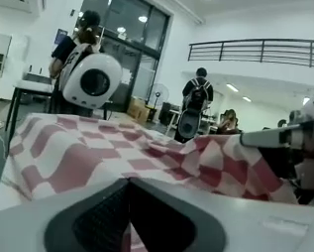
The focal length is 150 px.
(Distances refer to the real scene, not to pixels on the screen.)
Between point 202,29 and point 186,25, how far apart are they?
73.6 centimetres

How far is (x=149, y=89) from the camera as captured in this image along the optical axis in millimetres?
6091

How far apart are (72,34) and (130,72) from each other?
2466 mm

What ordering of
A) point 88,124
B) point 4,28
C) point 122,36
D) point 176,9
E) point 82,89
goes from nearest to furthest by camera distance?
1. point 88,124
2. point 82,89
3. point 4,28
4. point 122,36
5. point 176,9

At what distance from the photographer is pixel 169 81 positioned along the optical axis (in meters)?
6.226

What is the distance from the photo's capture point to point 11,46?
87.94 inches

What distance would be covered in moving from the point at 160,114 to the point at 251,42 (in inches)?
165.61

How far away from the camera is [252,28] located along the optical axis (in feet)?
14.529

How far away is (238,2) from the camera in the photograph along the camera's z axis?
4509 mm

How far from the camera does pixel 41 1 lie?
82.63 inches

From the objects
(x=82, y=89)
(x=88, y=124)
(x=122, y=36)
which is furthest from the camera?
(x=122, y=36)

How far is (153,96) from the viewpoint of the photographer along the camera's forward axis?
5.843 m

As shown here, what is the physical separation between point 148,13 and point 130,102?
3676 millimetres

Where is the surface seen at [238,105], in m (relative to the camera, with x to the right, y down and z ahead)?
(4.376, -0.991, 7.816)

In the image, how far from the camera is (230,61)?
504.2 centimetres

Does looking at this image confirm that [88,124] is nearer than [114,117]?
Yes

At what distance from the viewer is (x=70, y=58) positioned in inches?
34.48

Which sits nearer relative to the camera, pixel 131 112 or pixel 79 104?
pixel 79 104

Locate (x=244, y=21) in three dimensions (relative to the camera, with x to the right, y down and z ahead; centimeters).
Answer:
(349.4, -374.9, 466.4)

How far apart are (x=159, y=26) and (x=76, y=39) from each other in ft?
18.857

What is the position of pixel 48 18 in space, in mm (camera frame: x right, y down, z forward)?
(-2838, -2940, 2745)

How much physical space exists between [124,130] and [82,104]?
425 mm

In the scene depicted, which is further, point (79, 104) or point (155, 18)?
point (155, 18)
